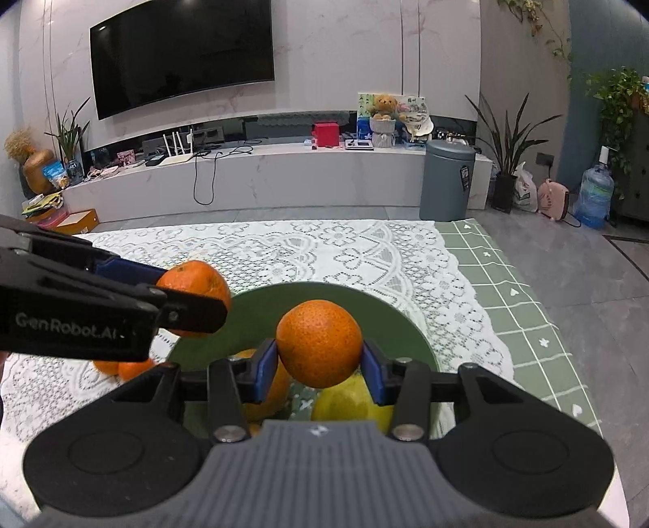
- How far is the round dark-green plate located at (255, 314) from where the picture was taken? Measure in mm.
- 272 mm
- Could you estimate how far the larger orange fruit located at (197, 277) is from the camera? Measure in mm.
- 157 mm
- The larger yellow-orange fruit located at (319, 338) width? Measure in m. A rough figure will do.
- 0.04 m
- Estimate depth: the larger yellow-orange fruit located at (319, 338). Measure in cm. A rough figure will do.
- 13 cm
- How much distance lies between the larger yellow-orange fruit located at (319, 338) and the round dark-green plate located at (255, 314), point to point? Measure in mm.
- 154 mm
